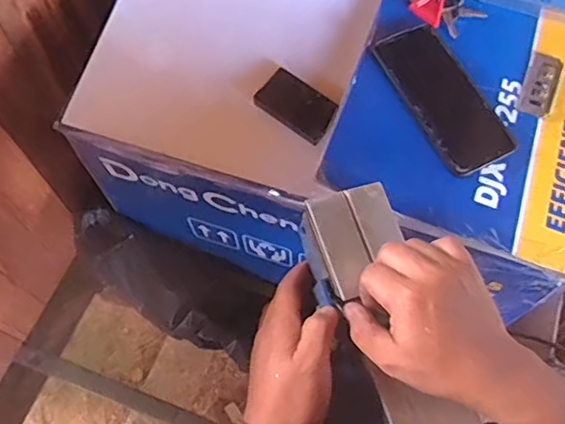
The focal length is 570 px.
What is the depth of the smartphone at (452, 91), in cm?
56.8
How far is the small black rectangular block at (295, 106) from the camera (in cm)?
56.5
